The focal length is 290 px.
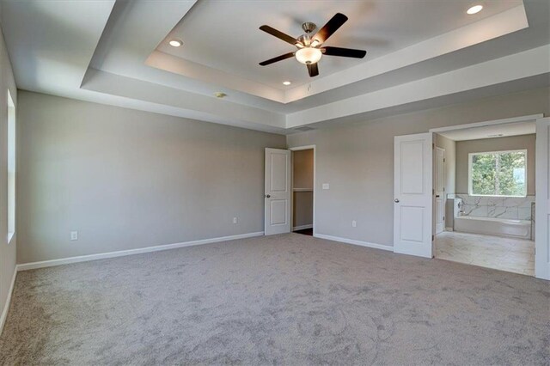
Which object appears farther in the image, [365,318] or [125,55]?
[125,55]

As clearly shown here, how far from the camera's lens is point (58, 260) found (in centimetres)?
411

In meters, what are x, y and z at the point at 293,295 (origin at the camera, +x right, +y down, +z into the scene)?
(0.20, 1.21, 3.06)

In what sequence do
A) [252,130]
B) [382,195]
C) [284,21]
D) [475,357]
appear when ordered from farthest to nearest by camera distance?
1. [252,130]
2. [382,195]
3. [284,21]
4. [475,357]

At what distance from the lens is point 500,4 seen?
2699mm

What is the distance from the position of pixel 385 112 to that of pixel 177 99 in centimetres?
346

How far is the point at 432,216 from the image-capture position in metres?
4.67

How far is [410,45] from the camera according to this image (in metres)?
3.48

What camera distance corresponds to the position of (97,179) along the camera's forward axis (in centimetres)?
446

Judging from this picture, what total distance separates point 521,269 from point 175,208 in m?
5.54

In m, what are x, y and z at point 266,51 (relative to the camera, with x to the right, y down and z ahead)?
(-0.10, -1.69, 3.67)

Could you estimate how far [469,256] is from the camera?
15.9ft

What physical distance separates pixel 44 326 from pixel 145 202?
8.87 ft

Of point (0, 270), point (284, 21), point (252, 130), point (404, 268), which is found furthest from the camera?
point (252, 130)

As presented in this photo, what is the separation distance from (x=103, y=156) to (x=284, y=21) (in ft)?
11.2

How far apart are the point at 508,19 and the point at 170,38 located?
3552 millimetres

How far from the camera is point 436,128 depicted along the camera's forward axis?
4.66 meters

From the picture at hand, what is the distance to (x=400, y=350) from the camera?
2.08 m

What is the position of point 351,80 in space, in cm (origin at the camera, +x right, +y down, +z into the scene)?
(112, -149, 416)

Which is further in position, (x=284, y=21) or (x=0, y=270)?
(x=284, y=21)

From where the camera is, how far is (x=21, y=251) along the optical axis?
3871 mm

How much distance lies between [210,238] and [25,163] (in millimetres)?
3124
